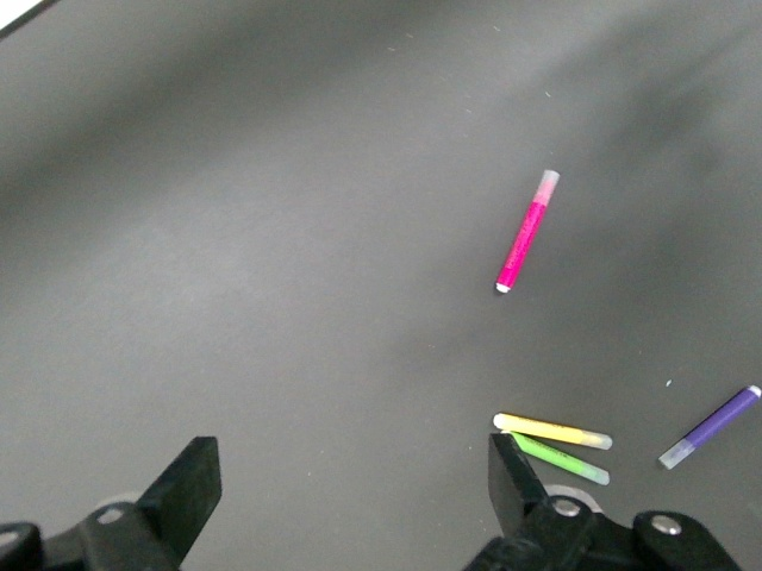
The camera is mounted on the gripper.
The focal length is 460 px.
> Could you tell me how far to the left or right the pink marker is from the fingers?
Should be 16.4 cm to the right.
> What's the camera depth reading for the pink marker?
It's 48.0 cm away.
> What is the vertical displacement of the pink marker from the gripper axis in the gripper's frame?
You need 10.8 cm up.
